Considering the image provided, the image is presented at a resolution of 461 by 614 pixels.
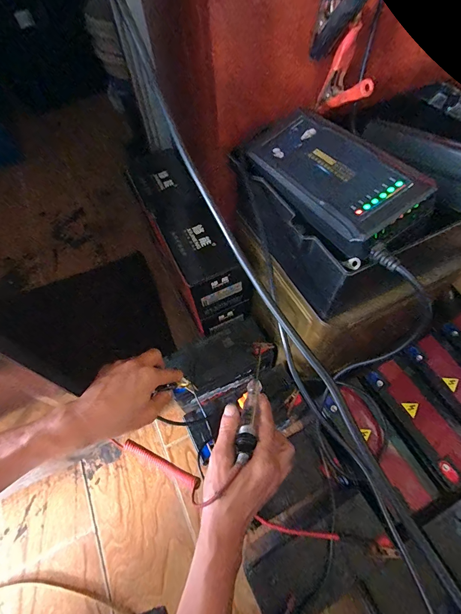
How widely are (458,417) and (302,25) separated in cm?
52.1

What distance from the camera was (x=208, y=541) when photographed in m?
0.31

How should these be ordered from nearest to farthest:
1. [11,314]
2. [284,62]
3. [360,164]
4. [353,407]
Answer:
[360,164] → [284,62] → [353,407] → [11,314]

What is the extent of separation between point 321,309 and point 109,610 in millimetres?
569

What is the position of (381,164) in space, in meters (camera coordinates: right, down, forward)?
(0.132, -0.125, 0.270)

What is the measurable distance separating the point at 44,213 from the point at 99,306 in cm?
34.1

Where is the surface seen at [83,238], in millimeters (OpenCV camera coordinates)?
(-417, -195, 872)

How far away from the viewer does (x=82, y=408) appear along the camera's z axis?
1.143ft

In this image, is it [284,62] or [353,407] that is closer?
[284,62]

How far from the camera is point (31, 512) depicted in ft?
1.78

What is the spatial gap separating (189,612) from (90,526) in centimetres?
34.1

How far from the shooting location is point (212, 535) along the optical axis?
0.31m

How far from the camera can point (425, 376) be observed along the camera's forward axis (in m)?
0.48

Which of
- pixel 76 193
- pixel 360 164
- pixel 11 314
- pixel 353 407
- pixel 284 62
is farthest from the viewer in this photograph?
pixel 76 193

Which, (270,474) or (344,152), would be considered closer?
(344,152)

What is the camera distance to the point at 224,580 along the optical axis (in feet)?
0.96

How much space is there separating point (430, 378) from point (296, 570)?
1.068 ft

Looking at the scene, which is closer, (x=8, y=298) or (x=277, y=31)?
(x=277, y=31)

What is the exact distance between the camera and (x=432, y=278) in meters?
0.36

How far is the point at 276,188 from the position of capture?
31.2 centimetres

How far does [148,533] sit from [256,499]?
1.040ft

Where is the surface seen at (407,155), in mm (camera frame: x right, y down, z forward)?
(193, -165, 335)

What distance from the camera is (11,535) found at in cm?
52.8
